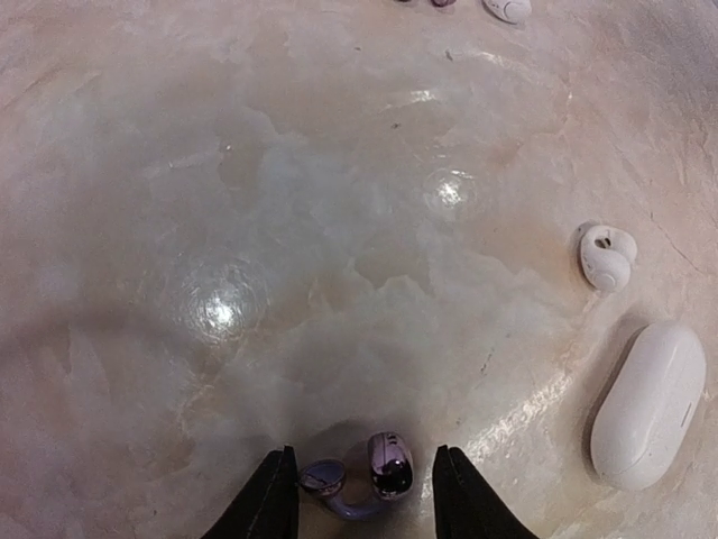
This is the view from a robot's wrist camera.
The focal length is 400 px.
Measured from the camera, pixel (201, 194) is 11.0 centimeters away.
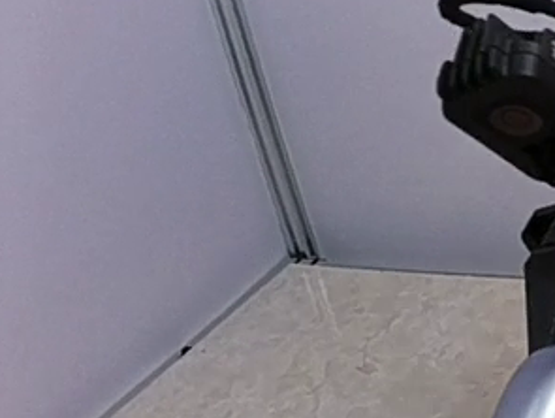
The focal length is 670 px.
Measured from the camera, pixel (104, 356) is 73.2 centimeters away.
